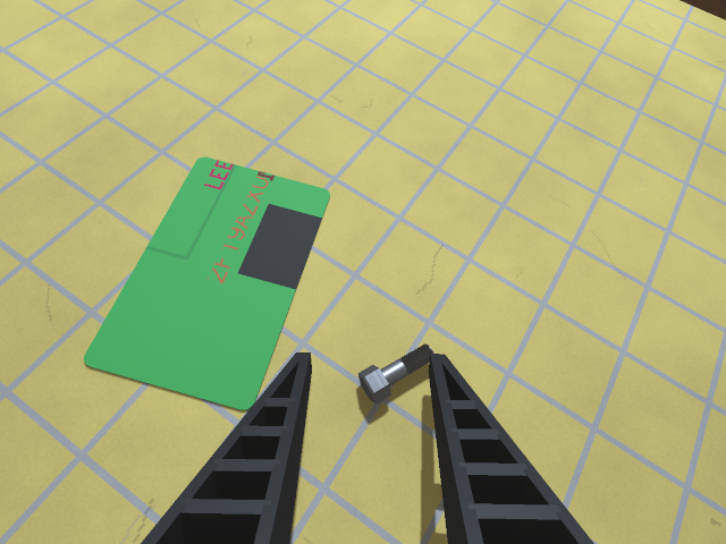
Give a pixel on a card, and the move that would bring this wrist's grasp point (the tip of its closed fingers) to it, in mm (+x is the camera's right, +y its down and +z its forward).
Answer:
(213,285), offset (-52, -23, 15)

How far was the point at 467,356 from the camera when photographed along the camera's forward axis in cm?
14.5

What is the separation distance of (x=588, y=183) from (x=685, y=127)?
0.224 feet

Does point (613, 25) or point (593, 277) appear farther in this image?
point (613, 25)

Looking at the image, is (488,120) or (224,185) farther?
(488,120)

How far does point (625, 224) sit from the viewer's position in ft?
0.578

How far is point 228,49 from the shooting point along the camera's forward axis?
201mm

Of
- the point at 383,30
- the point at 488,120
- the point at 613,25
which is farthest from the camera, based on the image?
the point at 613,25

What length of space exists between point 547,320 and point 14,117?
217 millimetres

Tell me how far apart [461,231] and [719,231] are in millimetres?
109

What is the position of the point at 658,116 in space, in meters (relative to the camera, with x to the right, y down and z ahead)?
(0.141, -0.074, 0.208)

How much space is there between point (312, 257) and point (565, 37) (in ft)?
0.609

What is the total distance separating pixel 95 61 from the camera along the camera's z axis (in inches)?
7.45

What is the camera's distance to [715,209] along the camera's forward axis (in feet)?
0.605

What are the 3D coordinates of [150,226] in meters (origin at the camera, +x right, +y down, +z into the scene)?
(-0.076, -0.016, 0.156)

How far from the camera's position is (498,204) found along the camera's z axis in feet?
0.573

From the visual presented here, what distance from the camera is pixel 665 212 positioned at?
0.594ft

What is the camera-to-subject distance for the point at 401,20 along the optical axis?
0.222m

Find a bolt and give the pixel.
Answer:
[393,373]
